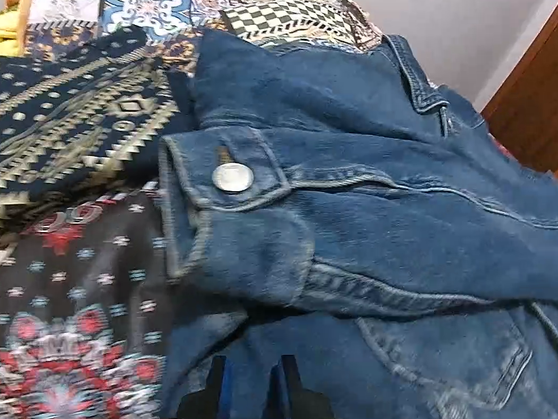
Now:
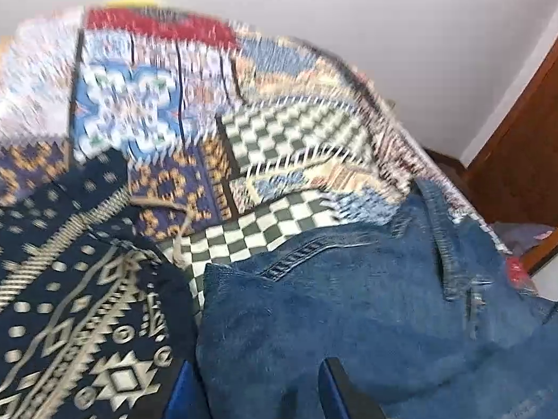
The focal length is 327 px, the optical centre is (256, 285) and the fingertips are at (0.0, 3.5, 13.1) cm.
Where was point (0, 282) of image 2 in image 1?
[38, 83]
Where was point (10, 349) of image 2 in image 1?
[38, 114]
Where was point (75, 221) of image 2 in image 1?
[102, 60]
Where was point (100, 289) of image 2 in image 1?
[120, 78]
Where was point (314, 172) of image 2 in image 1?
[298, 33]
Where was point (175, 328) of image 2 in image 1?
[176, 92]
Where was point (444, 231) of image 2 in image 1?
[408, 63]
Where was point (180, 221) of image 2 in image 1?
[186, 63]
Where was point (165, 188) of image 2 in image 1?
[176, 52]
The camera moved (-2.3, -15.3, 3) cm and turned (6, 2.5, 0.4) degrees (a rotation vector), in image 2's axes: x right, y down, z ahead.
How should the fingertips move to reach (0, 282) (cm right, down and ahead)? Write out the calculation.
In image 1: (38, 83)
Lens distortion: too large to triangulate
Depth by eye ≈ 17.6 cm
Right of the camera ≈ -17.9 cm
Down from the camera ≈ -0.2 cm
Offset = (right, down, depth) - fingertips = (-17.9, -0.2, 17.6) - (0.0, 3.5, 13.1) = (-17.9, -3.7, 4.5) cm
Between the fingers? no
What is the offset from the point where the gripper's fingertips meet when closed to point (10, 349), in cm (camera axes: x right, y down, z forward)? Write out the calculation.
In image 1: (38, 114)
Lens distortion: too large to triangulate
Depth by eye ≈ 16.1 cm
Right of the camera ≈ -15.6 cm
Down from the camera ≈ 4.1 cm
Offset = (right, down, depth) - fingertips = (-15.6, 4.1, 16.1) - (0.0, 3.5, 13.1) = (-15.6, 0.6, 3.0) cm
Between the fingers? no
